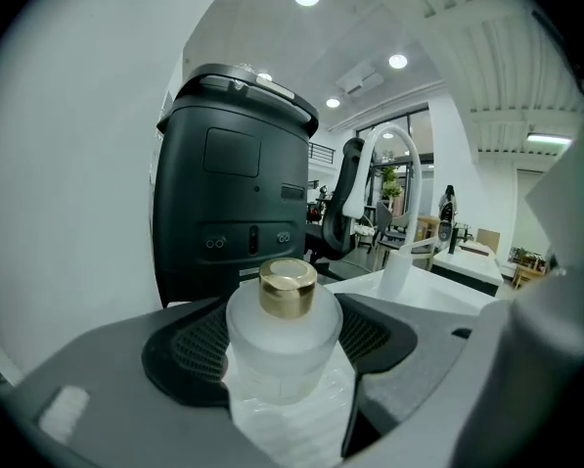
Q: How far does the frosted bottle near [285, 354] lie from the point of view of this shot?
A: 6.0 centimetres
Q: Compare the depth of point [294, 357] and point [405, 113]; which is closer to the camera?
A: Point [294, 357]
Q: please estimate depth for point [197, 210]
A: 33.4 centimetres
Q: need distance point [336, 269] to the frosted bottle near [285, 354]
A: 168.8 centimetres
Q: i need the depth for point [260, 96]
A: 33.0 centimetres
